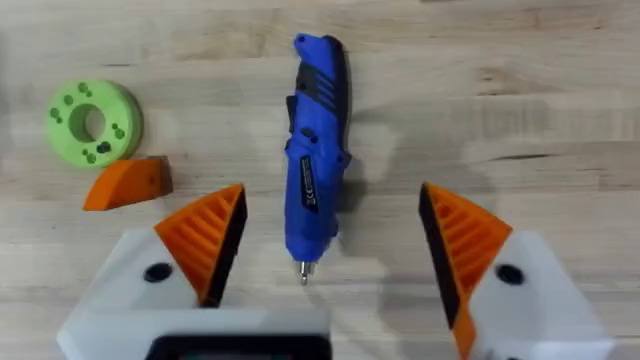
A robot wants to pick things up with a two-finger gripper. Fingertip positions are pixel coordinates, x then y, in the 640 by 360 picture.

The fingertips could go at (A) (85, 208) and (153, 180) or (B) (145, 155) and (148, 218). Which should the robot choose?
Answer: A

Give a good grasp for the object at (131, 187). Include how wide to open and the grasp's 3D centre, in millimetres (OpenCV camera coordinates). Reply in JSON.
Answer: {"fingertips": [[114, 226], [119, 147]], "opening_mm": 69, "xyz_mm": [-178, 11, 314]}

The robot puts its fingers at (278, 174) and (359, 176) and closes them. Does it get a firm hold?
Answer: Yes

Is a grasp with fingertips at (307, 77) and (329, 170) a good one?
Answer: No

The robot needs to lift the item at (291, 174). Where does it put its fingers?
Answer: [[277, 149], [362, 149]]

